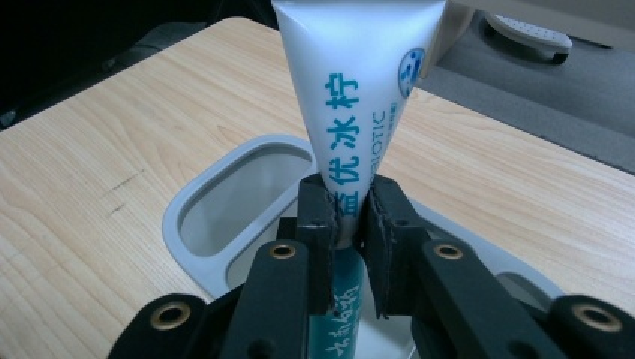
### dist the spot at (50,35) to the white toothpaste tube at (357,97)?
144.0 cm

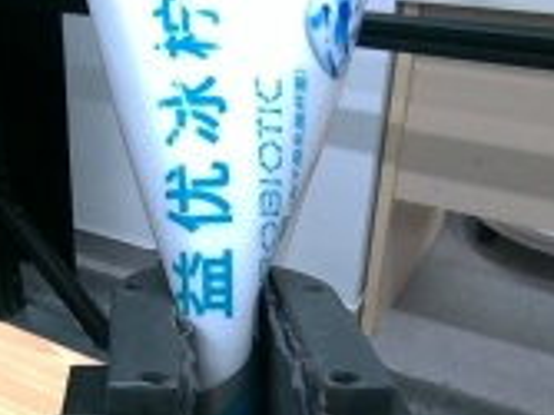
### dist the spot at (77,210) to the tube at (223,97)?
164.6 cm

